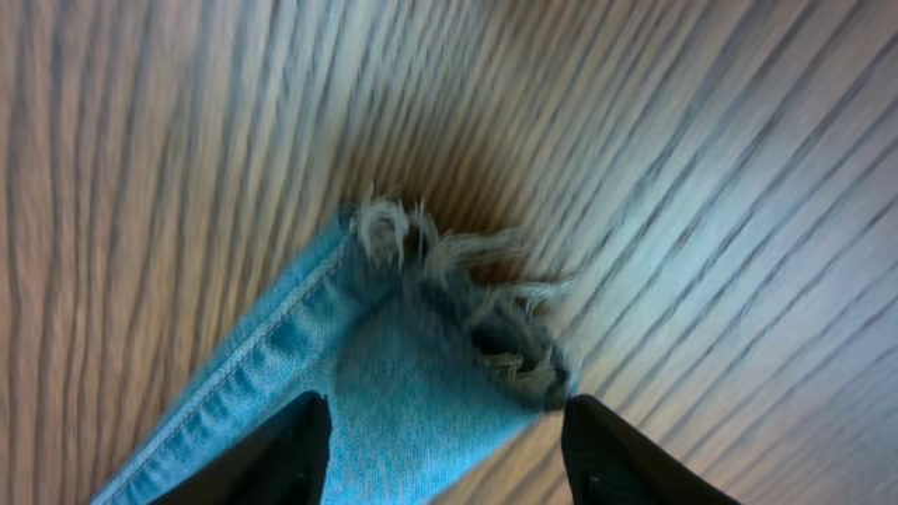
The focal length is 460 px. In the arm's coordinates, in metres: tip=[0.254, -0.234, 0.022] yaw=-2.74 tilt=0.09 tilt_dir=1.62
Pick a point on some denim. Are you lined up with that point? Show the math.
Denim: at (372, 330)
Going straight down, the gripper lands at: (447, 352)
Gap right in the image: about -0.019 m
Gap up in the image: about 0.005 m
Image right, in the arm's axes = (cos(yaw), sin(yaw)) = (cos(-2.74), sin(-2.74)) = (-0.920, -0.391)
Image up, in the arm's axes = (-sin(yaw), cos(yaw)) = (0.391, -0.920)
Move = gap right * image right + gap up * image up = -0.019 * (-0.920, -0.391) + 0.005 * (0.391, -0.920) = (0.019, 0.003) m
Goal = tip + move = (0.254, -0.234) + (0.019, 0.003) = (0.273, -0.231) m
Distance to move = sqrt(0.019^2 + 0.003^2) = 0.019 m
Lined up (within 0.02 m)? 0.019 < 0.02, so yes
